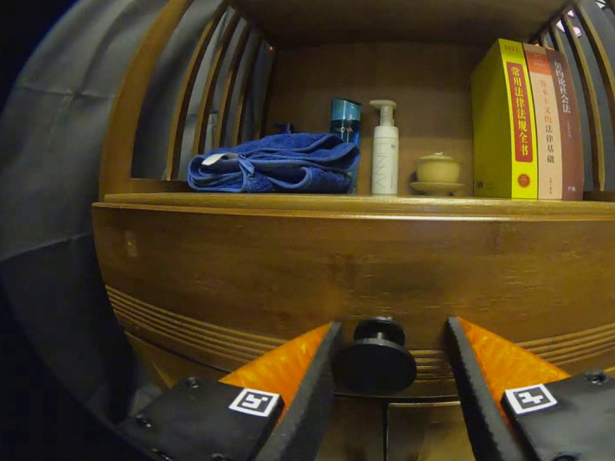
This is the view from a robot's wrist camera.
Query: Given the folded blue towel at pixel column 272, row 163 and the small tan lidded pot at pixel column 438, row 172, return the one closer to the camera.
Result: folded blue towel
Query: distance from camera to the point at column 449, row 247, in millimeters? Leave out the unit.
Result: 132
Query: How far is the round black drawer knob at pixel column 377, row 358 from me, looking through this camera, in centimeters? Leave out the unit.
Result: 12.2
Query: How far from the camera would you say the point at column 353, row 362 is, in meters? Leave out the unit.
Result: 0.126
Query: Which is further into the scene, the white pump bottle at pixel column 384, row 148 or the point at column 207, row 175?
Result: white pump bottle at pixel column 384, row 148
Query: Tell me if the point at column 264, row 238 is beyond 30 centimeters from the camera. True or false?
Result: false
